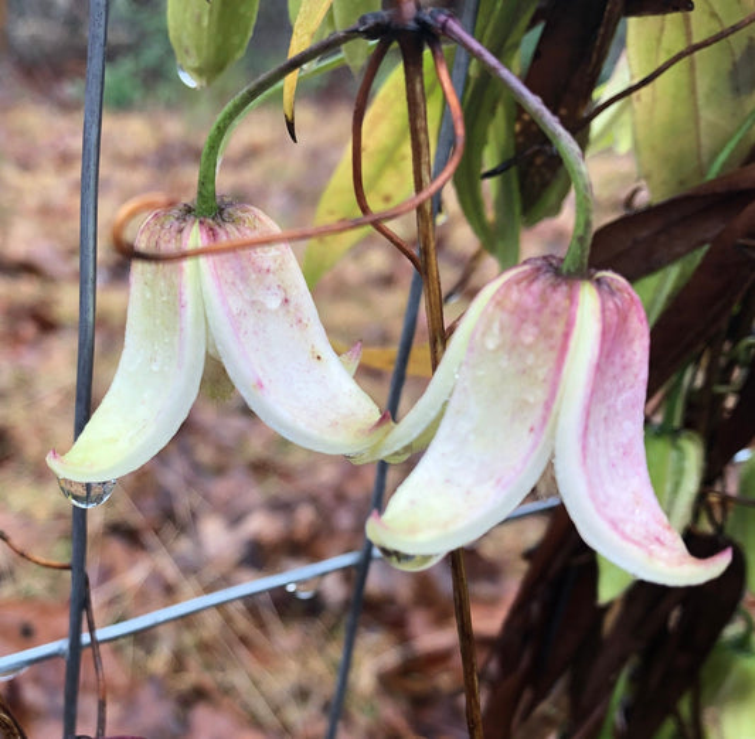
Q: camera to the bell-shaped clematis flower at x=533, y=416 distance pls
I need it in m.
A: Approx. 0.196 m.
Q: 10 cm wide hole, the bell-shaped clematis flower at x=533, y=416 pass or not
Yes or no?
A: Yes.
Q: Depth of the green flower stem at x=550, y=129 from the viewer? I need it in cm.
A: Approx. 18.5 cm.
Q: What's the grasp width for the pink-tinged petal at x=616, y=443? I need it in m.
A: Approx. 0.012 m.
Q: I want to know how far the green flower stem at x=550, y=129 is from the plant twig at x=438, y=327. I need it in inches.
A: Approx. 1.3 in.
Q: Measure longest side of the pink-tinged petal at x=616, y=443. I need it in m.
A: Approx. 0.041 m.
